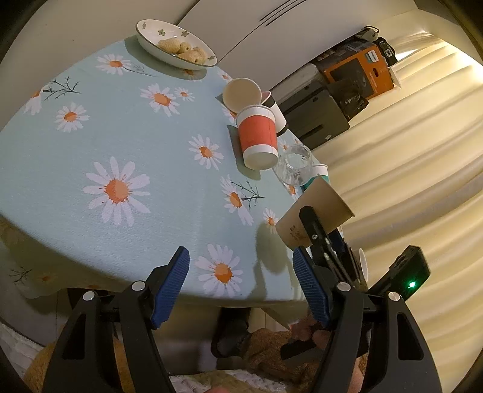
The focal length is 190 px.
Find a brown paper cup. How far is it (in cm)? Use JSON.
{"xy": [332, 212], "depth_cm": 18.5}
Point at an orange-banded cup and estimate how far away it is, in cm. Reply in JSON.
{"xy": [255, 120], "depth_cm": 27.5}
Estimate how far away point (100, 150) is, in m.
0.136
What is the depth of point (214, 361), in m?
0.479
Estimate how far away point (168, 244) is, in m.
0.159
